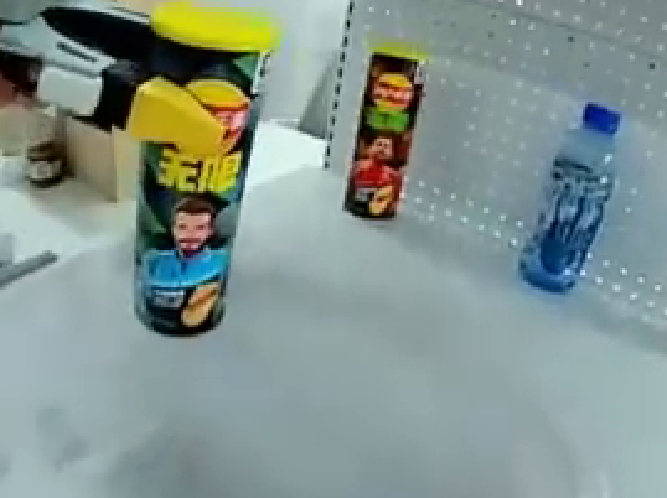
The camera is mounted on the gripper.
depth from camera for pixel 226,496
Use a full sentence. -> From where the picture was taken, pixel 226,496 is about 0.442 m away.
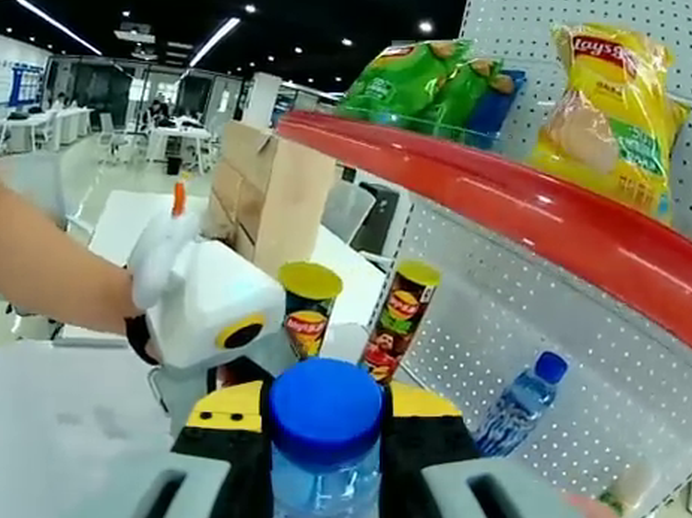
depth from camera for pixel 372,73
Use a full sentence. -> From where the picture was taken, pixel 372,73 is about 0.324 m away.
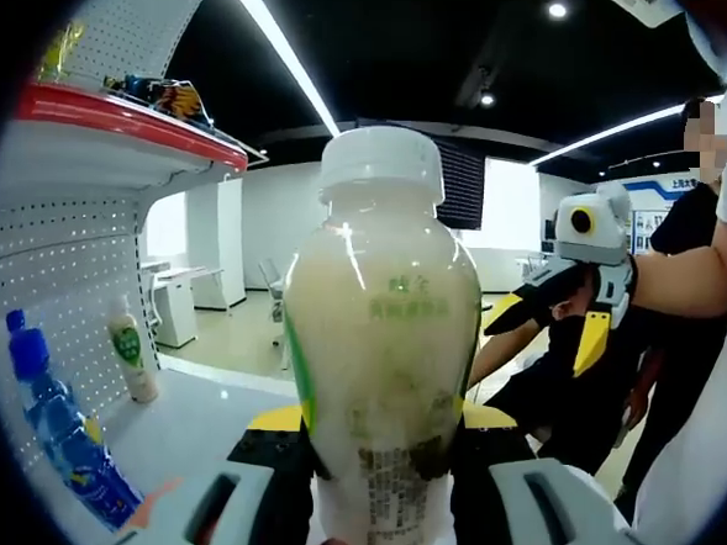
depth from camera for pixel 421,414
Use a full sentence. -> From where the picture was taken, pixel 421,414 is about 0.059 m away.
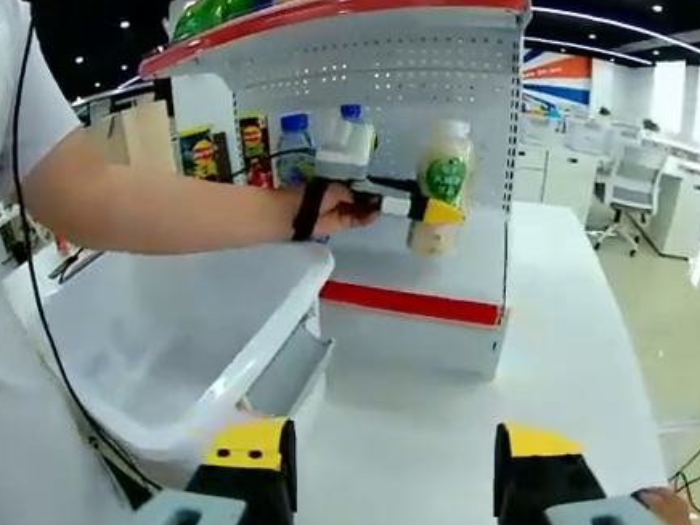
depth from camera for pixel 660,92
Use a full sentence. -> From where the picture was taken, pixel 660,92 is about 3.406 m away.
